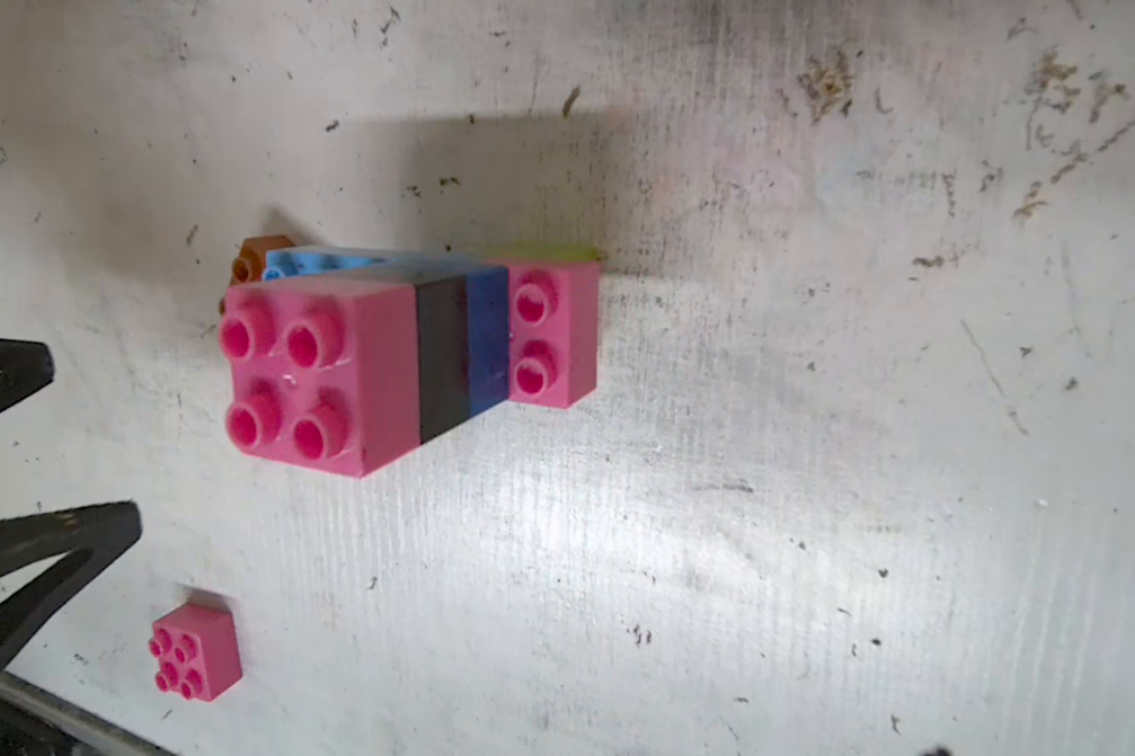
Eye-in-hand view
Prompt: Please tell me the depth of the glossy pink brick at pixel (552, 290) as seen from the camera.
(1) 4.0 cm
(2) 8.5 cm
(3) 18.1 cm
(4) 1.9 cm
Response: 3

Prompt: How wide is the glossy pink brick at pixel (552, 290) where the fingers would close on it in cm?
Response: 2.2 cm.

Prompt: How long is the glossy pink brick at pixel (552, 290) at its longest point?
(1) 3.2 cm
(2) 1.6 cm
Response: 1

